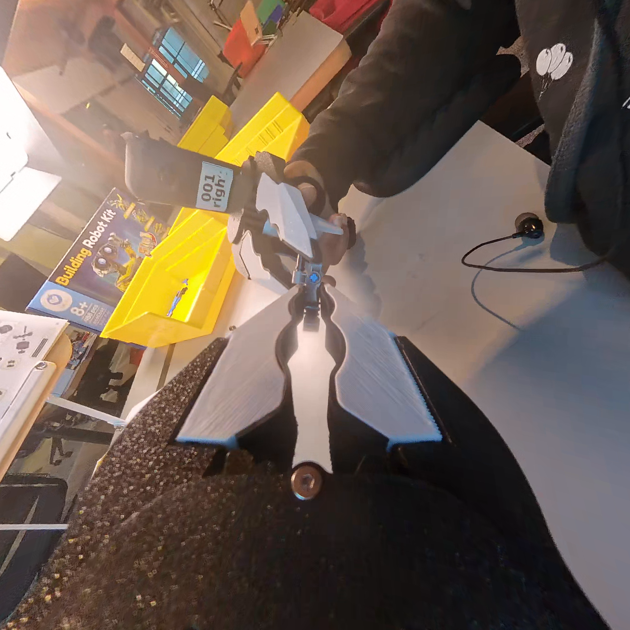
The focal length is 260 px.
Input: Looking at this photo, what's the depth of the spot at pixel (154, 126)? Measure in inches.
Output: 169.3in, roughly.
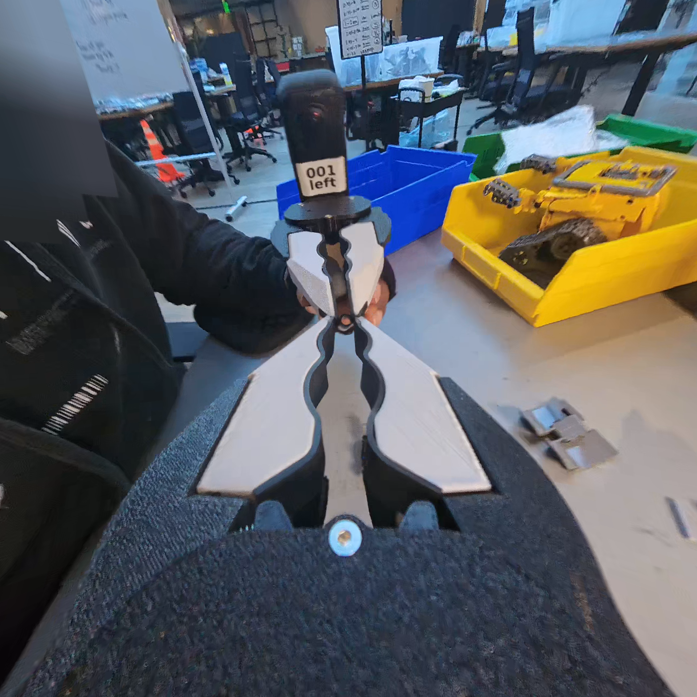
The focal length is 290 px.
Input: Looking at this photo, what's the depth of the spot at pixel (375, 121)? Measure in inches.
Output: 98.2in, roughly.
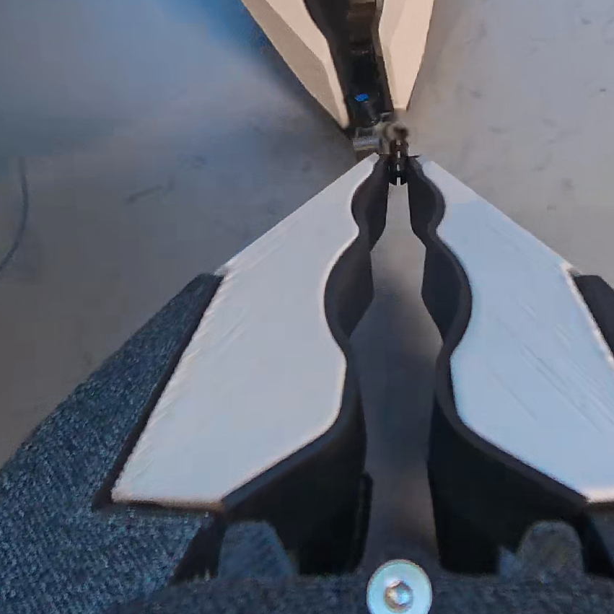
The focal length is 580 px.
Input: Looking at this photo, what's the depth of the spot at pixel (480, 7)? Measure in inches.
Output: 6.6in, roughly.
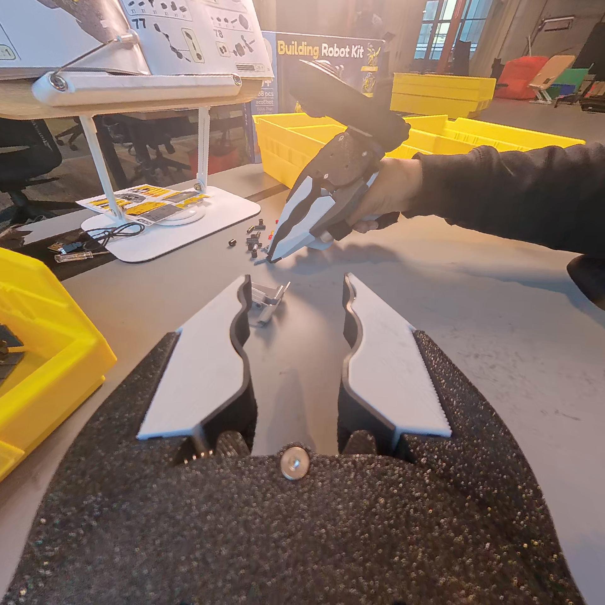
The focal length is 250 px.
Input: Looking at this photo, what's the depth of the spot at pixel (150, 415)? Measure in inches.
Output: 2.6in, roughly.
